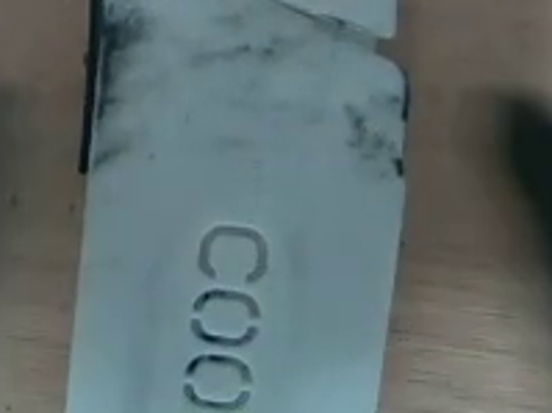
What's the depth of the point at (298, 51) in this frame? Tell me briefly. 11.7 cm from the camera.
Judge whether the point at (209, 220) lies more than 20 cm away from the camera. no
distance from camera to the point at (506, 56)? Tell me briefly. Maybe 13.5 cm.
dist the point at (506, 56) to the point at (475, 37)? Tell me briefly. It comes to 0.5 cm.
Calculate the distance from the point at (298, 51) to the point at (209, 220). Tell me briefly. About 2.5 cm, straight-line.
